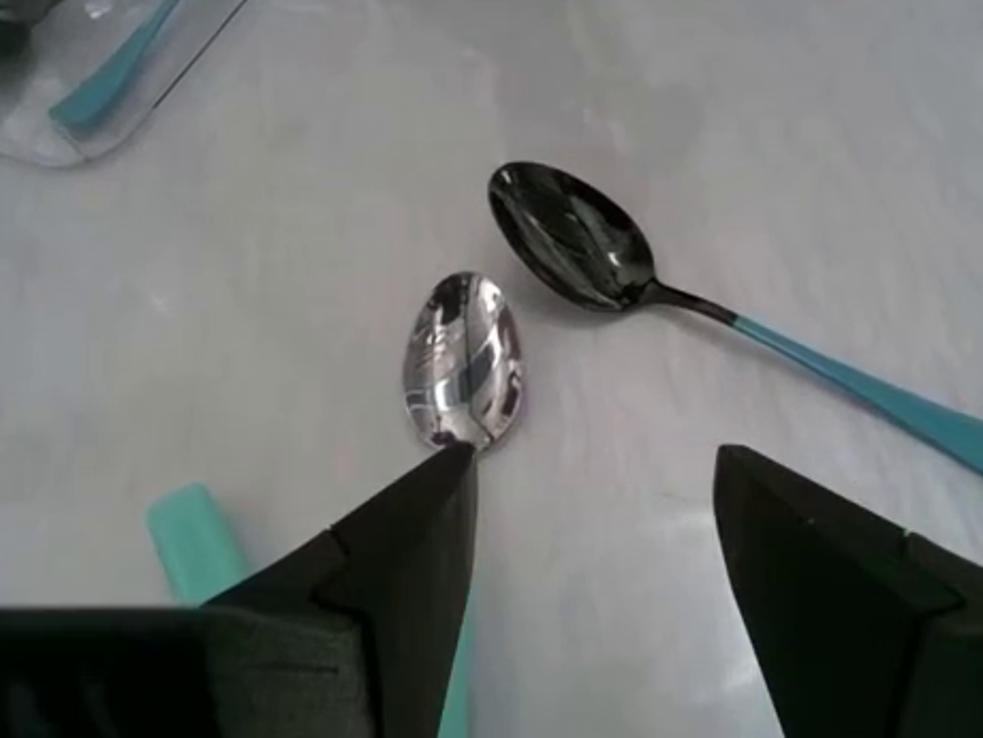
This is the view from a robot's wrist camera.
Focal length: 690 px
How much do the fingers need to go left or right to get in line with the black spoon at x=778, y=354?
(A) 72 millimeters to the right (B) 72 millimeters to the left
(A) 72 millimeters to the right
Relative to my fingertips, how far to the side is the silver bowl at x=462, y=369?
(A) 31 millimeters to the left (B) 31 millimeters to the right
(A) 31 millimeters to the left
If the gripper moves 50 millimeters in the direction it points, is it still short of the black spoon at x=778, y=354, or not?
(A) Yes (B) No
(A) Yes
